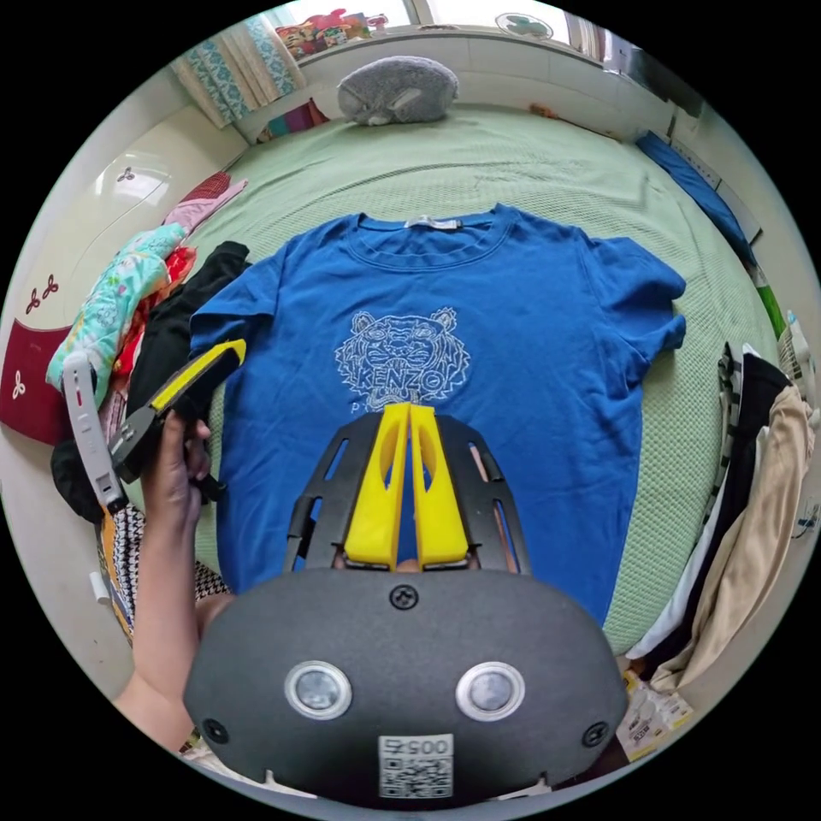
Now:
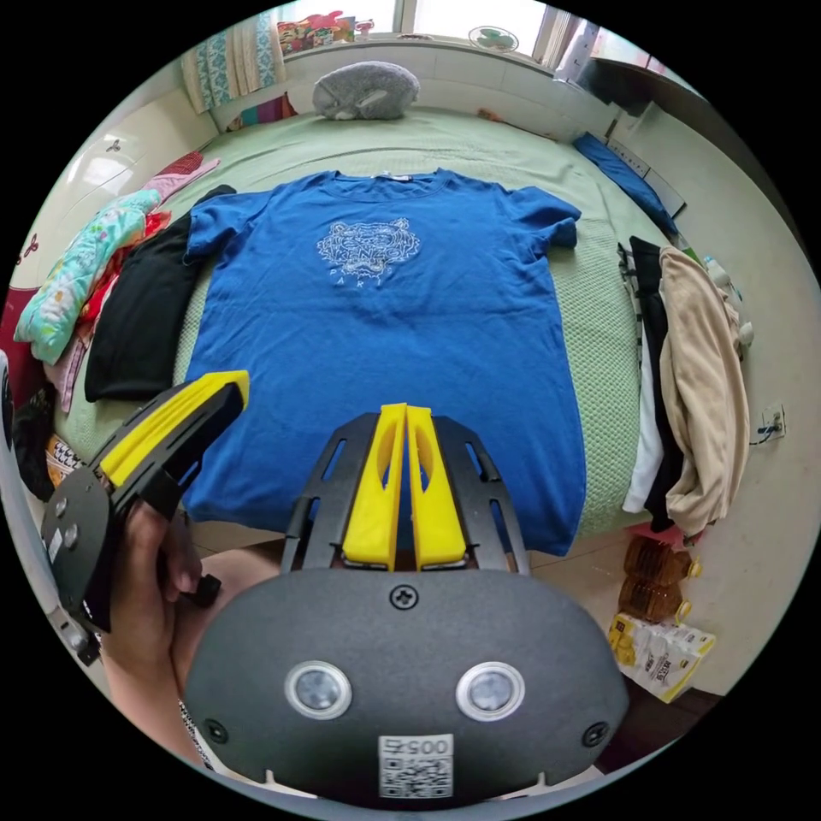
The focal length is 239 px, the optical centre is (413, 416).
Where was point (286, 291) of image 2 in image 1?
[303, 426]
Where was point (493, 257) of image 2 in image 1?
[571, 390]
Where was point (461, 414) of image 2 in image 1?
hidden
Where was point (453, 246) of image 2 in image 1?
[517, 368]
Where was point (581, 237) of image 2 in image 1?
[681, 320]
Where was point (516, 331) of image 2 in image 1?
[574, 516]
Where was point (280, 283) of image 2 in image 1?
[297, 412]
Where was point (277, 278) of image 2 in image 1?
[292, 402]
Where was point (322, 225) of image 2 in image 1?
[343, 315]
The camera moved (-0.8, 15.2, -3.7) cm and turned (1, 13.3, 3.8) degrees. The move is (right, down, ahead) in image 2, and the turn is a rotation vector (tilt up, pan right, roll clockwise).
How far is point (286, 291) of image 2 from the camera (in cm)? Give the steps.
In image 1: (303, 426)
Lens distortion: too large to triangulate
Depth ≈ 21.2 cm
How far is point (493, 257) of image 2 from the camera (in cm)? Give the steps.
In image 1: (571, 390)
Lens distortion: too large to triangulate
Depth ≈ 22.4 cm
